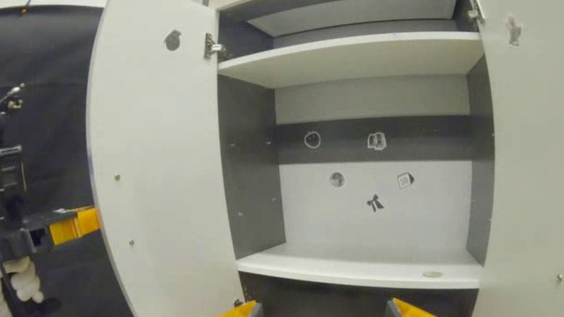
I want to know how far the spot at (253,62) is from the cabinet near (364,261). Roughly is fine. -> In the real scene, the spot at (253,62) and the cabinet near (364,261) are separated by 51 centimeters, point to point.
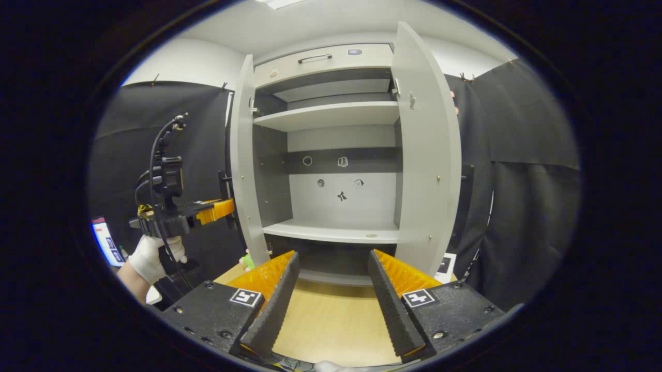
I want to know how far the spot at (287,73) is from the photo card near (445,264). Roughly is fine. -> In the real scene, the spot at (287,73) and the photo card near (445,264) are separated by 109 centimeters, point to point.
